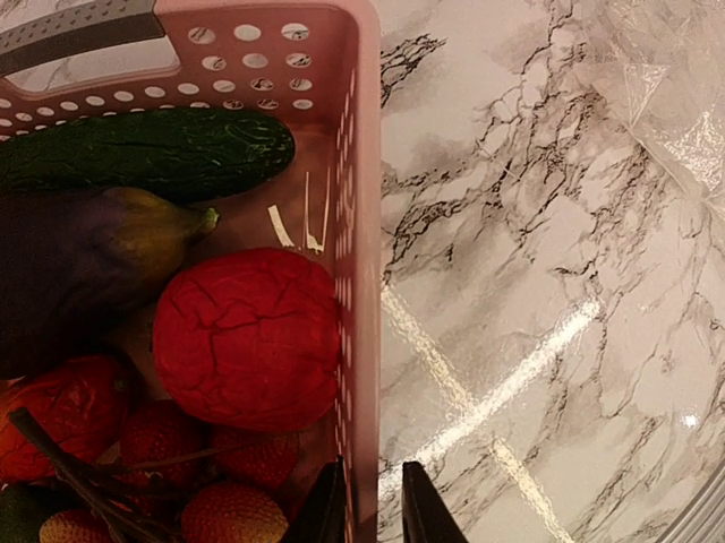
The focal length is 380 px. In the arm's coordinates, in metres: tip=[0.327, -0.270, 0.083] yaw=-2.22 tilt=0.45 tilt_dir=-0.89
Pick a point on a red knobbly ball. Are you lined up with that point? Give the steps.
Red knobbly ball: at (247, 336)
Where the gripper would land: (373, 477)
Error right in the image: about -0.033 m
Error up in the image: about 0.039 m
Image right, in the arm's axes = (cos(yaw), sin(yaw)) = (cos(-2.22), sin(-2.22)) = (-0.605, -0.797)
Image up, in the arm's axes = (-sin(yaw), cos(yaw)) = (0.797, -0.605)
Move = error right * image right + error up * image up = -0.033 * (-0.605, -0.797) + 0.039 * (0.797, -0.605) = (0.051, 0.003) m
Target = tip + move = (0.327, -0.270) + (0.051, 0.003) = (0.378, -0.267) m
Distance to move = sqrt(0.051^2 + 0.003^2) = 0.051 m
Lined up (within 0.02 m)? 0.051 >= 0.02, so no
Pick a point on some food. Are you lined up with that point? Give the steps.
Food: at (88, 255)
Where the gripper would land: (373, 477)
Error right in the image: about -0.087 m
Error up in the image: about 0.063 m
Image right, in the arm's axes = (cos(yaw), sin(yaw)) = (cos(-2.22), sin(-2.22)) = (-0.605, -0.797)
Image up, in the arm's axes = (-sin(yaw), cos(yaw)) = (0.797, -0.605)
Move = error right * image right + error up * image up = -0.087 * (-0.605, -0.797) + 0.063 * (0.797, -0.605) = (0.103, 0.031) m
Target = tip + move = (0.327, -0.270) + (0.103, 0.031) = (0.430, -0.239) m
Distance to move = sqrt(0.103^2 + 0.031^2) = 0.108 m
Lined up (within 0.02 m)? 0.108 >= 0.02, so no
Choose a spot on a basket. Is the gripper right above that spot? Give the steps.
Basket: at (298, 61)
Where the gripper would land: (373, 477)
Error right in the image: about -0.020 m
Error up in the image: about 0.125 m
Image right, in the arm's axes = (cos(yaw), sin(yaw)) = (cos(-2.22), sin(-2.22)) = (-0.605, -0.797)
Image up, in the arm's axes = (-sin(yaw), cos(yaw)) = (0.797, -0.605)
Move = error right * image right + error up * image up = -0.020 * (-0.605, -0.797) + 0.125 * (0.797, -0.605) = (0.112, -0.060) m
Target = tip + move = (0.327, -0.270) + (0.112, -0.060) = (0.439, -0.330) m
Distance to move = sqrt(0.112^2 + (-0.060)^2) = 0.127 m
Lined up (within 0.02 m)? 0.127 >= 0.02, so no
